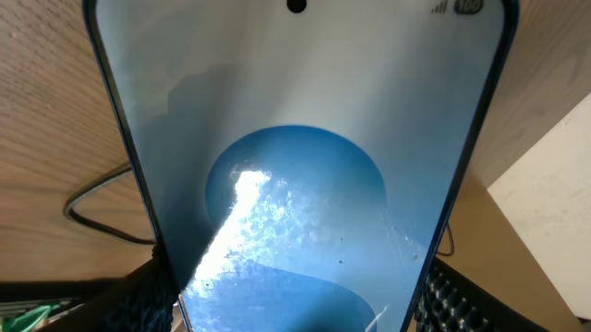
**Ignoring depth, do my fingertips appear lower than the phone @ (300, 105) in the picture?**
Yes.

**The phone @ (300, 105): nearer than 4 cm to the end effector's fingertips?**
No.

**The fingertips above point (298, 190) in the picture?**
No.

